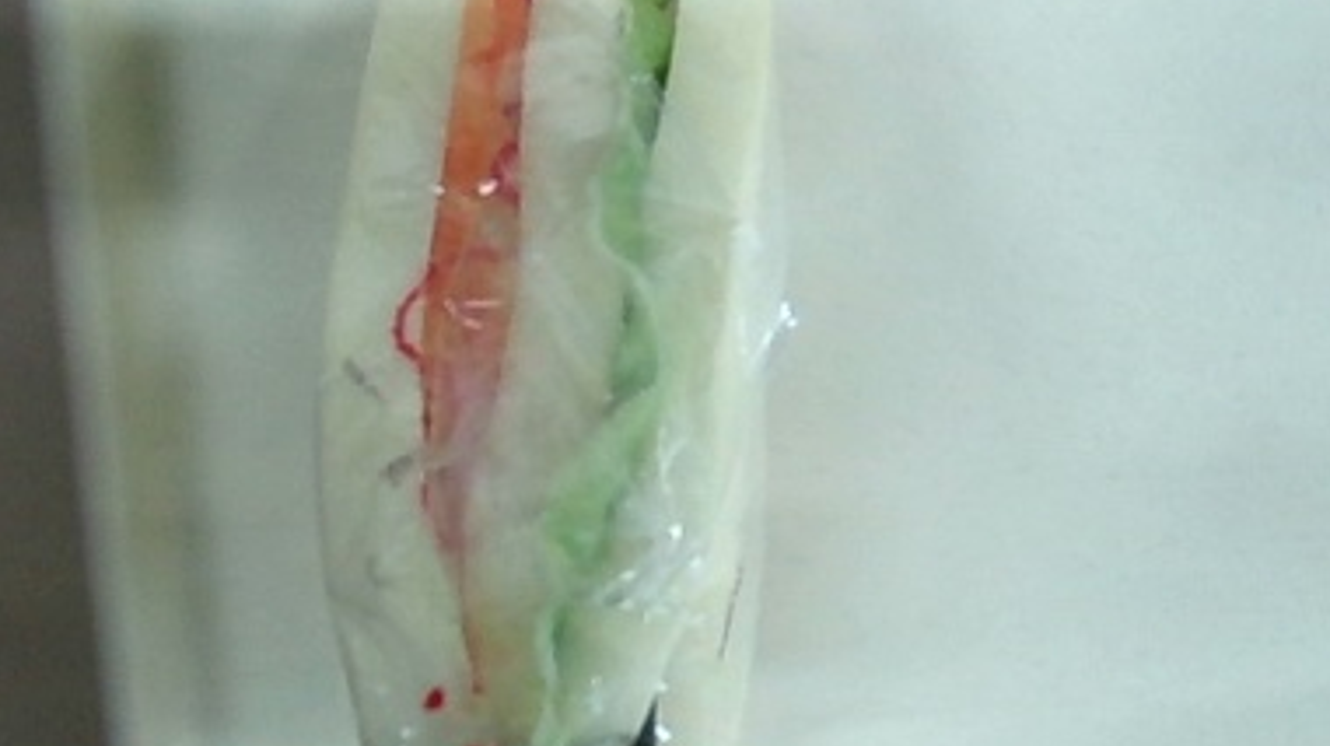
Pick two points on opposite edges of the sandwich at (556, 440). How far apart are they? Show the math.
Real size ≈ 4.9 cm
Edge pixels: (324, 417), (756, 460)
Size in the image = sqrt((756 - 324)^2 + (460 - 417)^2) = 434 px
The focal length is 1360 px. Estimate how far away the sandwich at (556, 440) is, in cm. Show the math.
Depth = focal length * real size / size in the image = 1360 * 4.9 / 434 = 15.4 cm
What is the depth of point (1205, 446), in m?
0.237
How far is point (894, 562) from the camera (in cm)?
23.8
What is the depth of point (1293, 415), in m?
0.237
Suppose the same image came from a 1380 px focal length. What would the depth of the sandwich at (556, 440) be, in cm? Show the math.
Depth = focal length * real size / size in the image = 1380 * 4.9 / 434 = 15.6 cm
